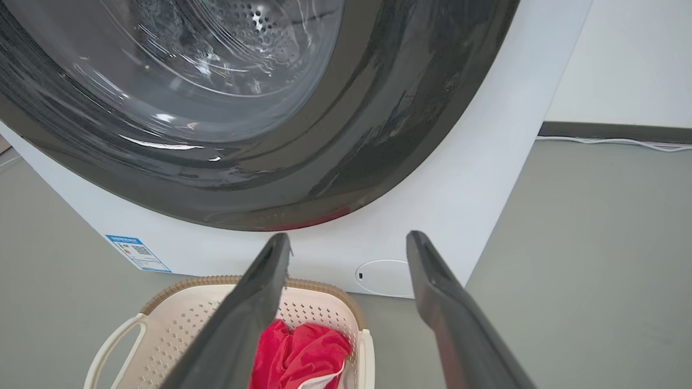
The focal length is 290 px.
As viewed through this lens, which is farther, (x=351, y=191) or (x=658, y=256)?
(x=658, y=256)

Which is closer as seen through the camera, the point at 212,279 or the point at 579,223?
the point at 212,279

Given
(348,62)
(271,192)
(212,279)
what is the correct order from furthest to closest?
(212,279)
(271,192)
(348,62)

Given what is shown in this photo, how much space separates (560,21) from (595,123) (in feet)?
2.899

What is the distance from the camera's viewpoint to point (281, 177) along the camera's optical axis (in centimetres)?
29.1

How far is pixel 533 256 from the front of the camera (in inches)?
22.26

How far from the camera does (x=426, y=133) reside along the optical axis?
22.1 cm

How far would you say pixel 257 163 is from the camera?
29.7 centimetres

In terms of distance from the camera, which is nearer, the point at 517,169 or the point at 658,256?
the point at 517,169

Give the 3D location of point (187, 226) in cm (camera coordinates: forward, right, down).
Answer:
(42.6, -23.7, 4.8)

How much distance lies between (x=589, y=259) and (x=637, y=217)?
0.208 meters

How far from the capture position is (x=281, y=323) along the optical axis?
43.5cm

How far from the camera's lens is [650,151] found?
2.645ft

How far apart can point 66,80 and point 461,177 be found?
40.5cm

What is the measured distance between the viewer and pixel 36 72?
0.878 feet

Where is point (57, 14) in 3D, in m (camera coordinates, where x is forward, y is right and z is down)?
(0.257, -0.264, -0.166)

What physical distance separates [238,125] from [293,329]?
0.326 metres

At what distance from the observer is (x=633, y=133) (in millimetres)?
839

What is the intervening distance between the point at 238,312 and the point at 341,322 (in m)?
0.366

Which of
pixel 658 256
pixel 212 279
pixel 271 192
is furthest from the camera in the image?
pixel 658 256

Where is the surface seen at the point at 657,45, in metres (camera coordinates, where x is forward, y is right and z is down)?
(0.681, 0.756, -0.365)

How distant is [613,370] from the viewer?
39.7 cm

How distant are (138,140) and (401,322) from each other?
454 millimetres
